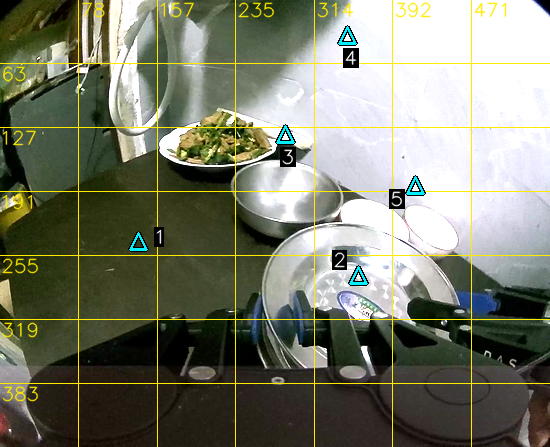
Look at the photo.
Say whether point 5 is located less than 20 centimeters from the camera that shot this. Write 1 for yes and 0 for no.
0
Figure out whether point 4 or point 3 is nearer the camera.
Point 4
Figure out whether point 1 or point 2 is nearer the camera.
Point 2
